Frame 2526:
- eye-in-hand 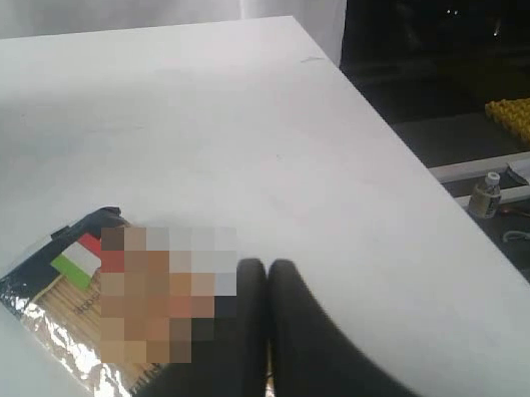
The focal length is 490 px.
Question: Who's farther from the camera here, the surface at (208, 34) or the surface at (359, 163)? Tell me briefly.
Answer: The surface at (208, 34).

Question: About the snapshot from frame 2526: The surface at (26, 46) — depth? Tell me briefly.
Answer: 641 millimetres, roughly.

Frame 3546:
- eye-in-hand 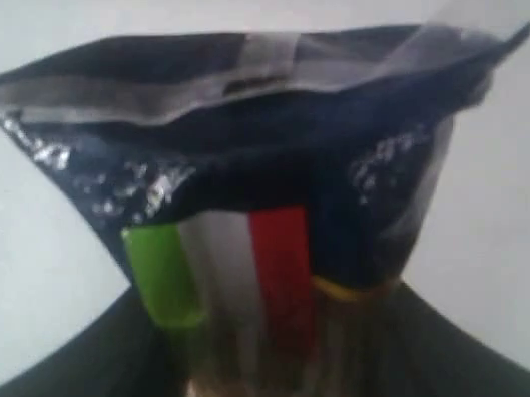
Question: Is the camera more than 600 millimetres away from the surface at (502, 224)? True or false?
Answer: False

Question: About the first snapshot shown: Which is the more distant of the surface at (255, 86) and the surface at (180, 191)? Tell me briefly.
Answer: The surface at (255, 86), I'd say.

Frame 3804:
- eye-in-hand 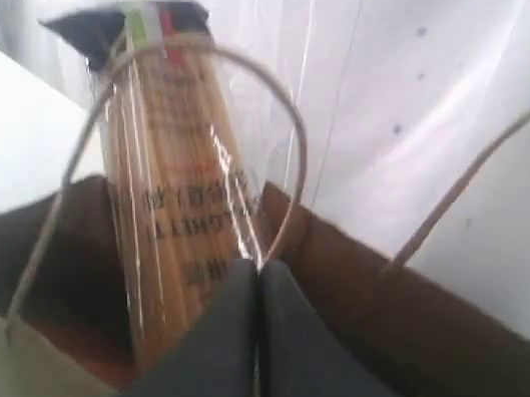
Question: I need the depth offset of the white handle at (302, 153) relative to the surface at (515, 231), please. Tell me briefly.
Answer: 180 millimetres farther.

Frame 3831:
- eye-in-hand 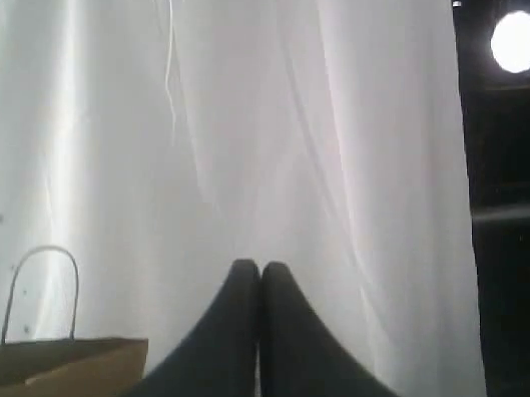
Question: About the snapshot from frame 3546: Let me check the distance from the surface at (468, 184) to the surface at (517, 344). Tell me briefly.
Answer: Roughly 83 millimetres in a straight line.

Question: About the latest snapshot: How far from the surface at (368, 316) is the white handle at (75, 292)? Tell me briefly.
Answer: Looks like 457 millimetres.

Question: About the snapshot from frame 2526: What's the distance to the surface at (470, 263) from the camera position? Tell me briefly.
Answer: Depth: 358 millimetres.

